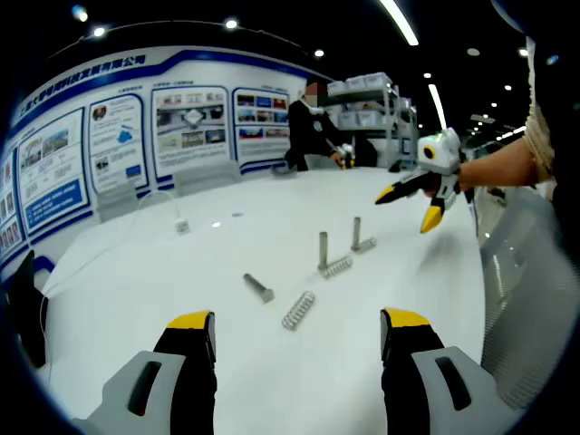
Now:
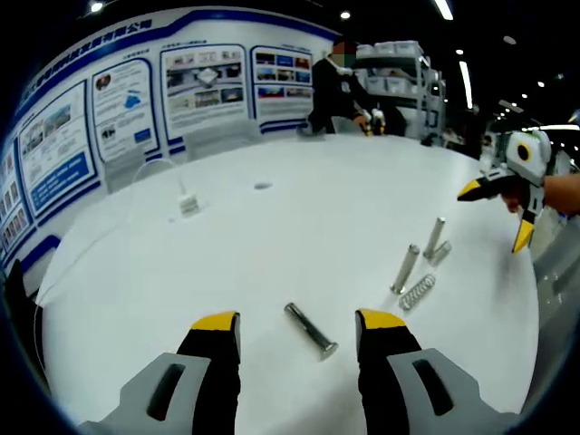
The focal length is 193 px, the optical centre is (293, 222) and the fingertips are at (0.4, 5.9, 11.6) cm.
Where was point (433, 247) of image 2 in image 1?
[358, 241]
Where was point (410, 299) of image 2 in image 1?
[330, 271]
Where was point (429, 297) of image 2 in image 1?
[349, 272]
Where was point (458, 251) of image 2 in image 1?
[385, 244]
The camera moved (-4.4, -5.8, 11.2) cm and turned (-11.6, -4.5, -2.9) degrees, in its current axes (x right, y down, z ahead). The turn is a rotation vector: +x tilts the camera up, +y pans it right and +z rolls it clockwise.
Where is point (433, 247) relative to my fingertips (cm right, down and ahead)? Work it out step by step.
Match in image 1: (358, 241)
Lens distortion: too large to triangulate
Estimated depth ≈ 19.7 cm
Right of the camera ≈ 17.8 cm
Down from the camera ≈ 3.3 cm
Offset = (right, down, depth) - fingertips = (17.8, 3.3, 19.7) - (0.4, 5.9, 11.6) = (17.4, -2.6, 8.1) cm
Is that point where the fingertips would close? no
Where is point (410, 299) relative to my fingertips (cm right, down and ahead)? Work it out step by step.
Match in image 1: (330, 271)
Lens distortion: too large to triangulate
Estimated depth ≈ 15.9 cm
Right of the camera ≈ 11.8 cm
Down from the camera ≈ 7.9 cm
Offset = (right, down, depth) - fingertips = (11.8, 7.9, 15.9) - (0.4, 5.9, 11.6) = (11.4, 2.0, 4.3) cm
Is that point where the fingertips would close? no
